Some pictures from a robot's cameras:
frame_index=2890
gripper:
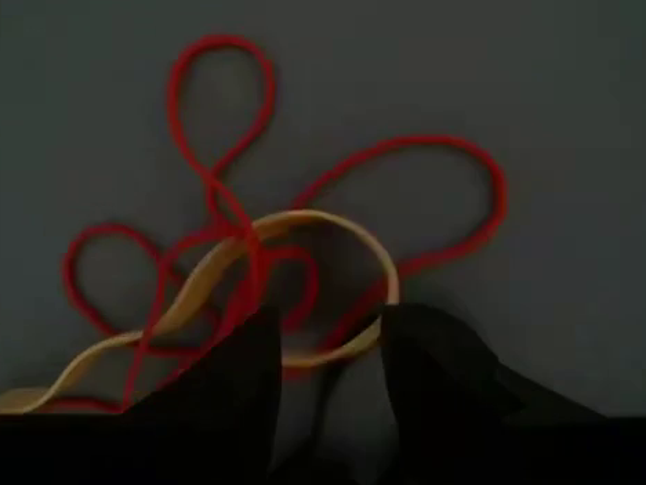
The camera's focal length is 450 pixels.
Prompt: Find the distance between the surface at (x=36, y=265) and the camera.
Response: about 134 mm

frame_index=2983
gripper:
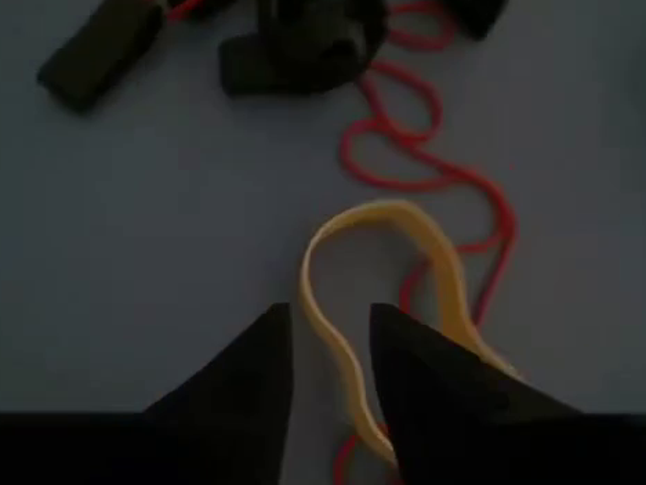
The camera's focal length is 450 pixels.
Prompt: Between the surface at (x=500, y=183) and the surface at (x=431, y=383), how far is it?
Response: about 165 mm

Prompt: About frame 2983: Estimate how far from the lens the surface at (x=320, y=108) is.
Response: about 205 mm

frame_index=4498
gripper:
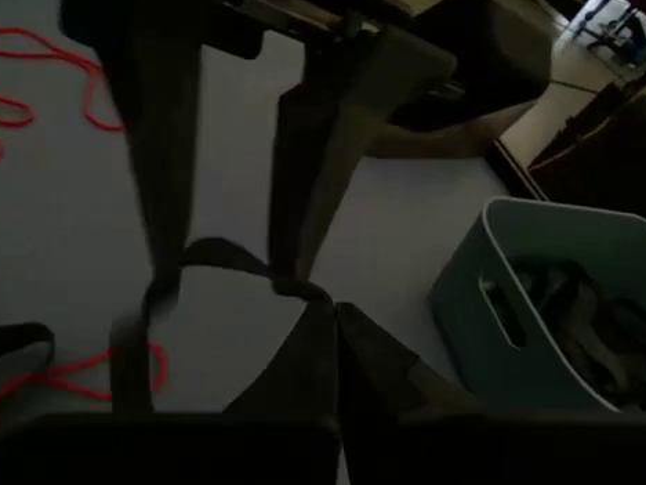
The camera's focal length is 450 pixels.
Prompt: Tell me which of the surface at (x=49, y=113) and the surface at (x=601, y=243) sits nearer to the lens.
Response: the surface at (x=49, y=113)

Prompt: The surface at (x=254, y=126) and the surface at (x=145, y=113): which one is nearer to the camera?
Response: the surface at (x=145, y=113)

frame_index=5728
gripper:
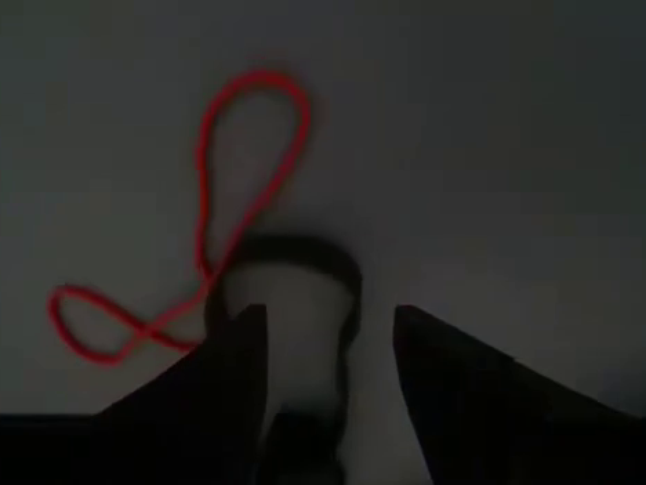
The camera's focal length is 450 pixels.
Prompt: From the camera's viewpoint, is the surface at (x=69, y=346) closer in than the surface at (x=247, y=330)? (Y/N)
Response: N

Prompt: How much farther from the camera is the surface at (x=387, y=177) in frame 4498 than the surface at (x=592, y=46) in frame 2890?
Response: 291 mm

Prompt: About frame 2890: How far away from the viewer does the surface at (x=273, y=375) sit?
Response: about 88 mm

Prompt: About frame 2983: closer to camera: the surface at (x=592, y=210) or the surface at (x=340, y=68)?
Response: the surface at (x=340, y=68)

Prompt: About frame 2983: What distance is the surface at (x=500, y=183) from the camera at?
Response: about 215 mm

